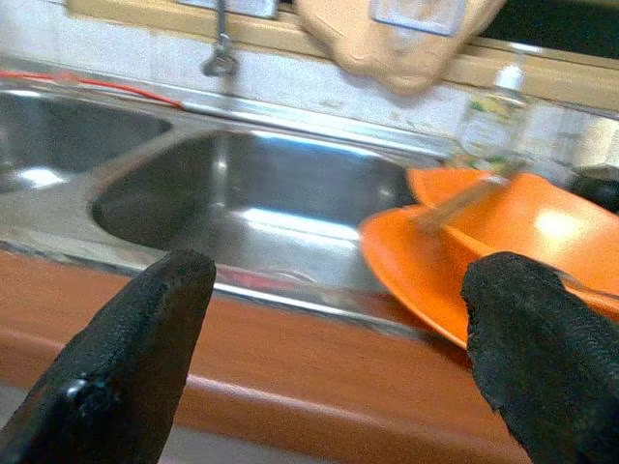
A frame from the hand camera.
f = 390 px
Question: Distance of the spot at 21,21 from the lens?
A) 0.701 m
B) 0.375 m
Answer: A

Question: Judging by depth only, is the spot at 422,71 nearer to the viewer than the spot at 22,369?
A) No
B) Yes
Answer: A

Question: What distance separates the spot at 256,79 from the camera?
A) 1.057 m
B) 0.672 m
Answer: B

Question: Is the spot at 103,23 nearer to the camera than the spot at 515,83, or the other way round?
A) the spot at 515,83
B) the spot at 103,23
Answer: A

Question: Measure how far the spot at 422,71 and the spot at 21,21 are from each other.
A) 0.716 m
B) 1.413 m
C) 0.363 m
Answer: A

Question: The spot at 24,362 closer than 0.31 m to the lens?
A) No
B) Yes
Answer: B

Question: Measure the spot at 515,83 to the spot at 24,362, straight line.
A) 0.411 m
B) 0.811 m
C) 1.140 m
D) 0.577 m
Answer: D

